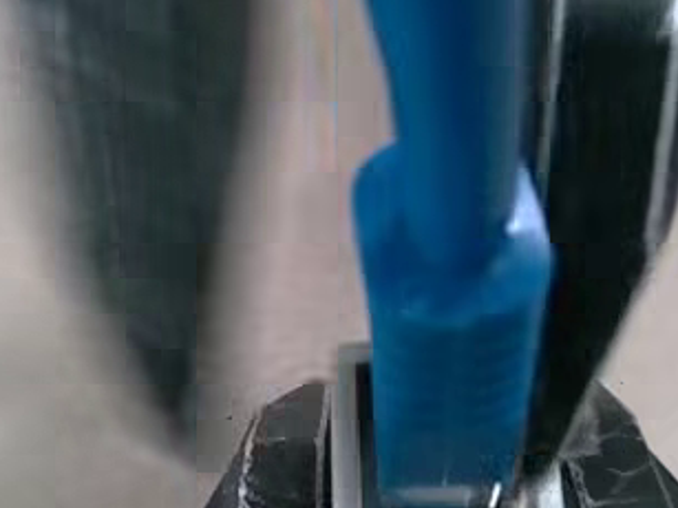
which one is more distant the spot at pixel column 652, row 363 or the spot at pixel column 339, row 414 The spot at pixel column 652, row 363 is further.
What distance separates the spot at pixel column 224, row 493 from the spot at pixel column 645, row 478? No need to be exact. Roughly 4 cm.
Please estimate how far the spot at pixel column 652, row 363 lies from the spot at pixel column 414, row 425. No need to be exact. Somewhere around 5 cm.
